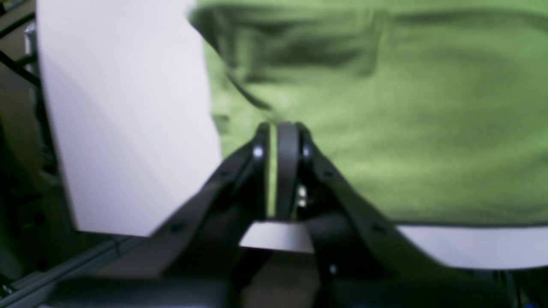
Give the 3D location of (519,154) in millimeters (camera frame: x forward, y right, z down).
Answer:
(128, 135, -1)

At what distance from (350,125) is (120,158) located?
0.221m

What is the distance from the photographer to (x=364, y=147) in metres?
0.155

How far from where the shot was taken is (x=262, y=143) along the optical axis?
0.099m

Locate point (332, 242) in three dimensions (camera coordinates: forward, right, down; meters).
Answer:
(0.077, 0.018, 0.028)

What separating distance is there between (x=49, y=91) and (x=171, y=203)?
0.625 ft

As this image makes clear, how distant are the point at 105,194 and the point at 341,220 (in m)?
0.274

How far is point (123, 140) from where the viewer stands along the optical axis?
8.90 inches

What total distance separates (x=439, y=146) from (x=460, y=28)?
0.217ft

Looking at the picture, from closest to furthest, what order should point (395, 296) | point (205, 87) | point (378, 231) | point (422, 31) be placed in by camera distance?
point (395, 296) → point (378, 231) → point (422, 31) → point (205, 87)

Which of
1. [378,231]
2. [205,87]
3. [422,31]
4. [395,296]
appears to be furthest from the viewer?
[205,87]

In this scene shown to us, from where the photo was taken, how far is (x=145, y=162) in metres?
0.222

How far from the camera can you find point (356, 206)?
7.1 cm

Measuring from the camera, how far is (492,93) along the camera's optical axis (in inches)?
5.03

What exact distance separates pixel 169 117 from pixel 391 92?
175mm

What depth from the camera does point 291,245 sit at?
0.613 feet

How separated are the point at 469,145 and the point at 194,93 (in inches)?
7.63

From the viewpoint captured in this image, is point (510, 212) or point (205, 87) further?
point (205, 87)

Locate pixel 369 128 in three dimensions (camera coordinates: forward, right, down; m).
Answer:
(0.153, 0.060, -0.018)

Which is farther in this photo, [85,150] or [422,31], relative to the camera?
[85,150]

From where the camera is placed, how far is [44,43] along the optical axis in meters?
0.238

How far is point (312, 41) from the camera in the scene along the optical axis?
5.68 inches

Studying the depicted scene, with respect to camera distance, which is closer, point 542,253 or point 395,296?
point 395,296
